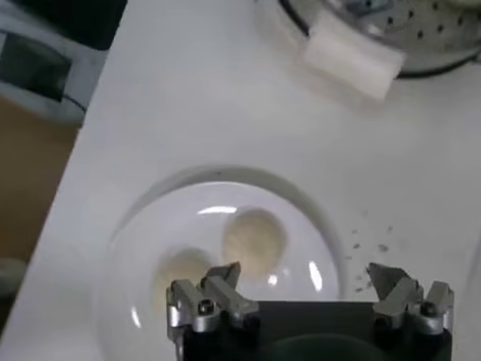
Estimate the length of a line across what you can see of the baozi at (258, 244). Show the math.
Physical size ≈ 8.6 cm
Edge pixels: (227, 223), (280, 260)
Size in the image = √((280 - 227)² + (260 - 223)²) = 65 px
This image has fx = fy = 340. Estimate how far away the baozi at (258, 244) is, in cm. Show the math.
Distance from the camera = focal length × physical size / size in the image = 340 × 8.6 / 65 = 45.0 cm
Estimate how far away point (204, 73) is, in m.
0.443
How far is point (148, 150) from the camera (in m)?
0.433
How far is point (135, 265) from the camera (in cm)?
42.3
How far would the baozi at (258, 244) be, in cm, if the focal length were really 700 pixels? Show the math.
Distance from the camera = focal length × physical size / size in the image = 700 × 8.6 / 65 = 92.6 cm
